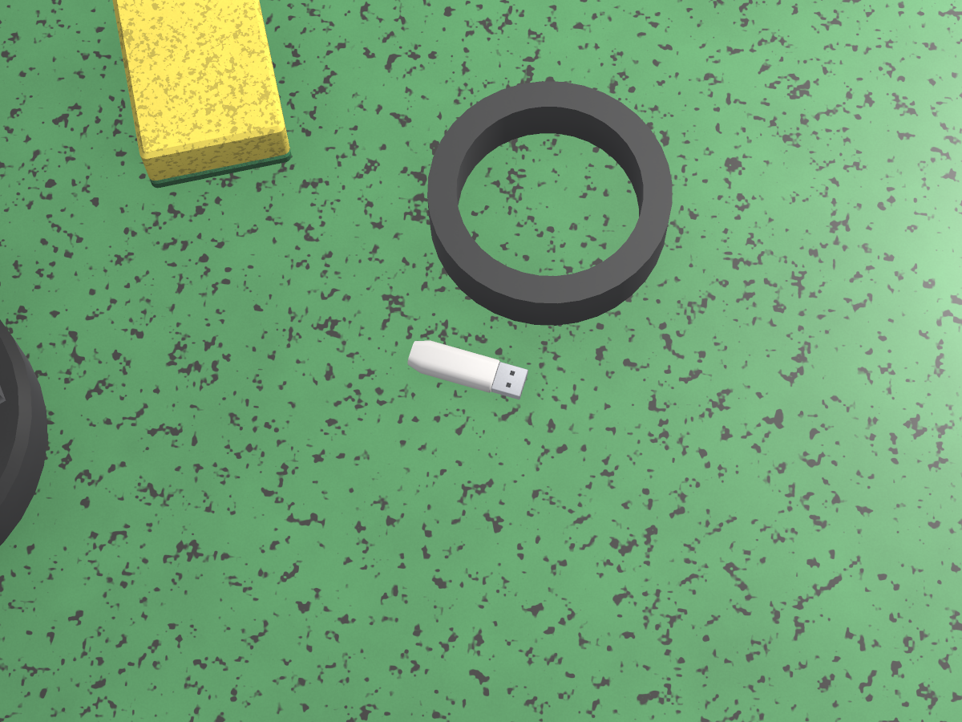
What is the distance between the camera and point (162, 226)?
30.72 inches

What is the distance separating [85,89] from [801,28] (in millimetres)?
310

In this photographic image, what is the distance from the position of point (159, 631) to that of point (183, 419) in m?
0.09

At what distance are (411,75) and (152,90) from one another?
0.11 m

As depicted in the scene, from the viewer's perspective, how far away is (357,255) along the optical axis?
2.543ft

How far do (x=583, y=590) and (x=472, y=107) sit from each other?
204mm

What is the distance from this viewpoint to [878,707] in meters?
0.71

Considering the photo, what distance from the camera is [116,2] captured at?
0.78 meters

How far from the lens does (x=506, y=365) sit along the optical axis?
75.1 centimetres

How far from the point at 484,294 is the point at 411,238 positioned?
1.82 inches

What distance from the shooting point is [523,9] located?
815 millimetres

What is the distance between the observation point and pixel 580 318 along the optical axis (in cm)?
76.0

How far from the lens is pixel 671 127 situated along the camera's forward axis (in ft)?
2.61

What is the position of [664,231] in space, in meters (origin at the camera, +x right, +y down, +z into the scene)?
(0.074, -0.052, 0.752)

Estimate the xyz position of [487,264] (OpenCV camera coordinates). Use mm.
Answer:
(3, -39, 747)

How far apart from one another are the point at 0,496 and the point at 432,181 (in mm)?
211

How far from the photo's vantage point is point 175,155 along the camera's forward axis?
2.501 ft

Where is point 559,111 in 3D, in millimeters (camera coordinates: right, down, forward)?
(33, -103, 775)
